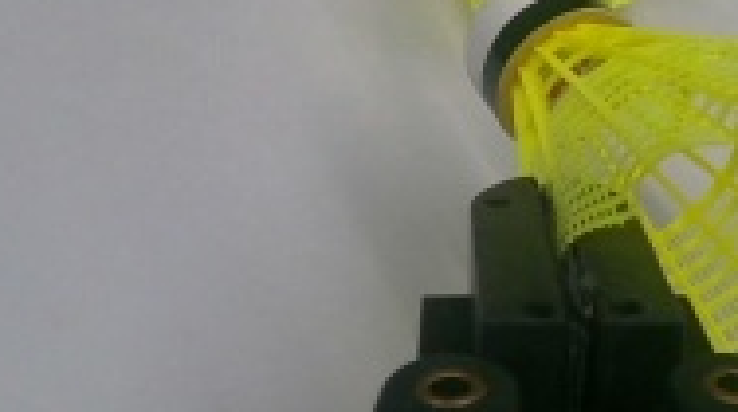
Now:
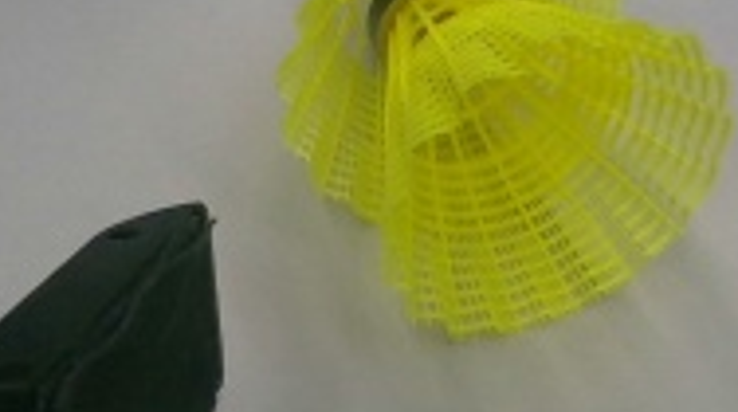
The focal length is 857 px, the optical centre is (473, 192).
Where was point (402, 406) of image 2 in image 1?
[435, 133]
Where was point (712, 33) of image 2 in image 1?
out of view
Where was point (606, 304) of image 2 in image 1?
hidden
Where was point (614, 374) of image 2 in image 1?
hidden
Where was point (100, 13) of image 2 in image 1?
out of view
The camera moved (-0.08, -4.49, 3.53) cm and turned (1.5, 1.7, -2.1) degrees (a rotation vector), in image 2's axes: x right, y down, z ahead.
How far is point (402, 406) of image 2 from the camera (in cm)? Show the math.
In image 1: (435, 133)
Lens distortion: small
Corrected for the turn = (435, 133) rotated by (-1.5, -1.7, 2.1) degrees = (411, 154)
Parallax in y = 154 − 406 = -252 px
Pixels from centre = 154 − 192 = -38 px
Depth = (focal length × move down − pixels from centre × move ahead) / parallax = (857 × (-4.49) − (-38) × 3.53) / (-252) = (-3847.93 − (-134.14)) / (-252) = -3713.79 / (-252) = 14.7 cm
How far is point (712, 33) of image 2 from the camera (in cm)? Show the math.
In image 1: out of view, so can't triangulate
Depth by eye ≈ 22.7 cm
